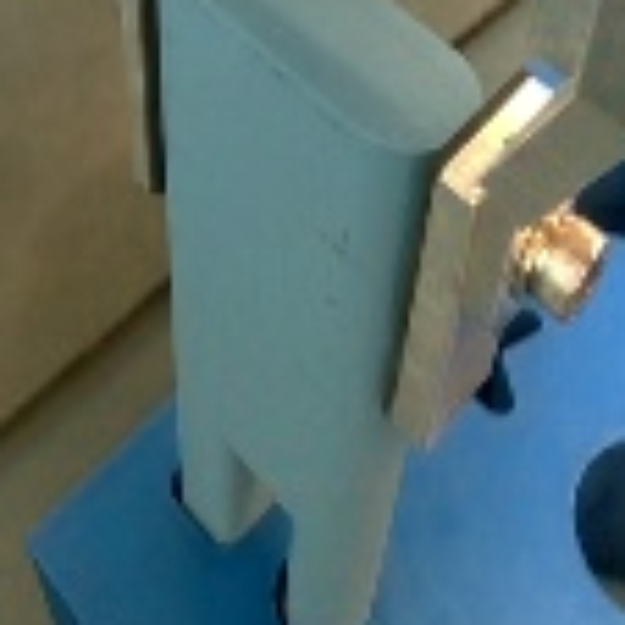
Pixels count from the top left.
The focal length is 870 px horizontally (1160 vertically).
Input: Find the distance between the point at column 35, row 19 and the point at column 412, row 412. I need it in cm. Number only.
Output: 21
Input: Report the depth value at the point at column 572, row 13. I need it in cm. Number only.
Output: 11
Input: Which is at a greater distance from the camera, the point at column 478, row 207 or the point at column 35, row 19?
Output: point at column 35, row 19
Input: Which has the lower depth value, the point at column 96, row 506 or the point at column 301, row 400?
Output: point at column 301, row 400
Input: In this image, which is closer: the point at column 58, row 544 or the point at column 412, row 412?
Output: point at column 412, row 412
